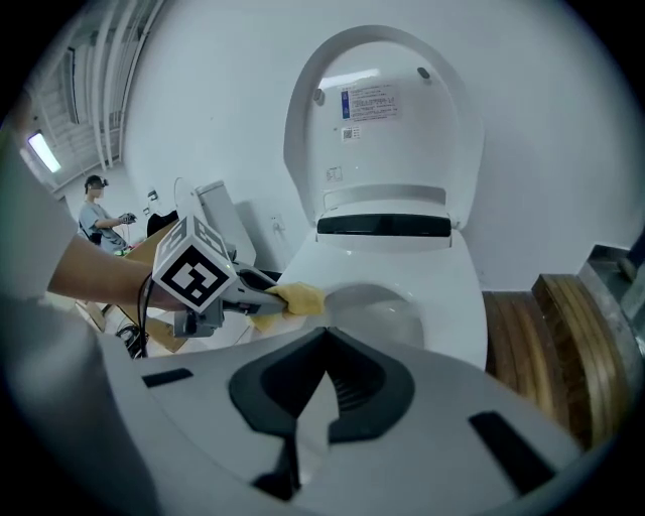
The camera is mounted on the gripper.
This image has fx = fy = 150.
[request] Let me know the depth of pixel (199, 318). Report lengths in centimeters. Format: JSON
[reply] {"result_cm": 14.1}
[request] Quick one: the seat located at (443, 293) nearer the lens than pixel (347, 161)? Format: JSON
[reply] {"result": true}
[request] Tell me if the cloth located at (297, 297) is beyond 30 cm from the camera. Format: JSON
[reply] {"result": false}
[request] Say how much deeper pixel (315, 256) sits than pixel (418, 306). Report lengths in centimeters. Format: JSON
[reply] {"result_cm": 13.4}
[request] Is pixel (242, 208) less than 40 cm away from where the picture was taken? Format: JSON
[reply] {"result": false}
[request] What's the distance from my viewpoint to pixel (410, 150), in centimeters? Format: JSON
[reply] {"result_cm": 27.5}
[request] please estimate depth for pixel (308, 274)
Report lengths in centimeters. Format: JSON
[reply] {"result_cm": 32.6}
